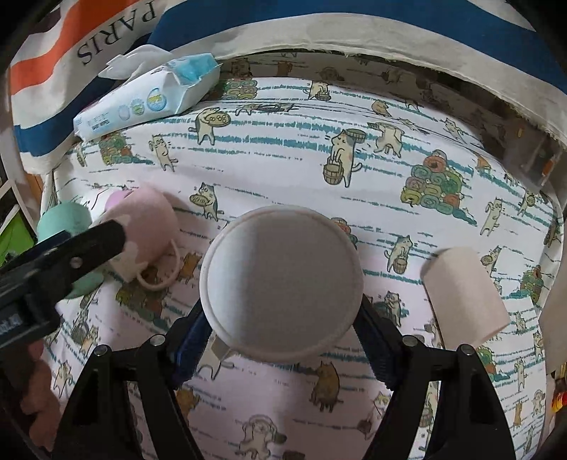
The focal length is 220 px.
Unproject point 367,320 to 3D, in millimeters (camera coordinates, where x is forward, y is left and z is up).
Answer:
(85, -36, -36)

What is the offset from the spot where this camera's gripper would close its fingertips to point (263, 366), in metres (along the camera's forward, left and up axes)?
(0.032, 0.019, -0.072)

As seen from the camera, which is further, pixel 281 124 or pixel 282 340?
pixel 281 124

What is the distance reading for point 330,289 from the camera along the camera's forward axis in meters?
0.09

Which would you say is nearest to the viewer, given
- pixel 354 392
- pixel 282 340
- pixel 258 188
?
pixel 282 340

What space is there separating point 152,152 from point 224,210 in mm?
116

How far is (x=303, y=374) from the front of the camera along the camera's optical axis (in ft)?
0.51

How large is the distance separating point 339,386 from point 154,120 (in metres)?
0.32

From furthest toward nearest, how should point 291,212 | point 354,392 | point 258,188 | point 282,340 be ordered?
1. point 258,188
2. point 354,392
3. point 291,212
4. point 282,340

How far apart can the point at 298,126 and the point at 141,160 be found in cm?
20.2

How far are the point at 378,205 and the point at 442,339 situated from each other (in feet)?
0.53

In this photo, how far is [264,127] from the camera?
6.87 inches

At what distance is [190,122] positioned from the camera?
0.589 feet

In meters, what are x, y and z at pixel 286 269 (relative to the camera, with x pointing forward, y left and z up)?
(0.089, -0.001, -0.013)

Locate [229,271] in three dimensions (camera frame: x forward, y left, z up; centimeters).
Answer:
(8.9, 2.3, -1.4)

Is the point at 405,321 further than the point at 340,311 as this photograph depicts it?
Yes

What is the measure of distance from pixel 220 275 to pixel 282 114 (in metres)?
0.15

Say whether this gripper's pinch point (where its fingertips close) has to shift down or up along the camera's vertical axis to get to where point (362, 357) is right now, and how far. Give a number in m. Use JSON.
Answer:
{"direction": "down", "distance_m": 0.070}

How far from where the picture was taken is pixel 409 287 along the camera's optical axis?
21.7cm

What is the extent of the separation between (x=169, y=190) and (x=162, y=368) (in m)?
0.24

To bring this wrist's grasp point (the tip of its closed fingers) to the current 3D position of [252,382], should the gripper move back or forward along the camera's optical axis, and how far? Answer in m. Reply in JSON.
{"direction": "forward", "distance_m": 0.021}

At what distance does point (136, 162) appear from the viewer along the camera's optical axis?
0.23m

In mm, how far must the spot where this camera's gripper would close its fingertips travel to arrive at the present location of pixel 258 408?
101

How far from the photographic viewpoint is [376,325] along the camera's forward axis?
0.266 feet

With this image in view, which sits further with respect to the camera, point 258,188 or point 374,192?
point 258,188

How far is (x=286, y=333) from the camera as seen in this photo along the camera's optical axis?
0.256 ft

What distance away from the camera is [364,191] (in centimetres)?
19.3
